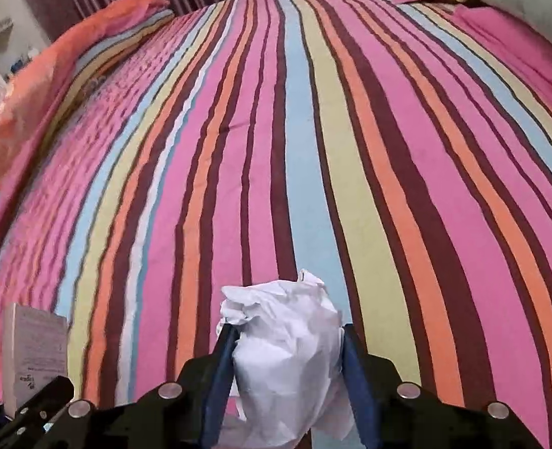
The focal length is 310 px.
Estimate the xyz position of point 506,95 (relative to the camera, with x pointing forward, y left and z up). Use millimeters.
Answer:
(279, -279, 169)

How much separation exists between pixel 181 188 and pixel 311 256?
164 millimetres

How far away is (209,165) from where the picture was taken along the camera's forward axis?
12.55 inches

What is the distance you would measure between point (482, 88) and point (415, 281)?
0.285 metres

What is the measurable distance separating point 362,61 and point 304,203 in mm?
266

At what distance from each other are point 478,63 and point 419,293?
0.371 metres

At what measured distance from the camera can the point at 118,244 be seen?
291 mm

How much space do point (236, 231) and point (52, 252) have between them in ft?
0.894

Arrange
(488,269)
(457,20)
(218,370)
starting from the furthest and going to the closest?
(457,20)
(488,269)
(218,370)

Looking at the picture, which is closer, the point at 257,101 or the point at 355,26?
the point at 257,101

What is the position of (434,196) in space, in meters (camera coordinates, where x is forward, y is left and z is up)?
(0.224, -0.126, 0.024)

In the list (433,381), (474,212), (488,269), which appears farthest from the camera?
(474,212)

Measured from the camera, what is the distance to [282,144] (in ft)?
0.998

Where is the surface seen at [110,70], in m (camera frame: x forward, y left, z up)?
(0.762, 0.505, 0.481)

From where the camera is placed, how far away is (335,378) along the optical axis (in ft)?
0.340

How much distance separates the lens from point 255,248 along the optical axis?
0.786ft

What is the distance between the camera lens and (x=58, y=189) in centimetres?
41.9

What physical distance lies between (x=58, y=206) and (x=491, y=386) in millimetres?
544

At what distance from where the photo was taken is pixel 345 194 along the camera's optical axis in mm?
247

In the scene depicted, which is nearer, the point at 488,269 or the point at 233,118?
the point at 488,269

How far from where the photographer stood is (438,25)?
43.2cm

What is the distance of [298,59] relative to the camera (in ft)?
1.383

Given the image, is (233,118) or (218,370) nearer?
(218,370)
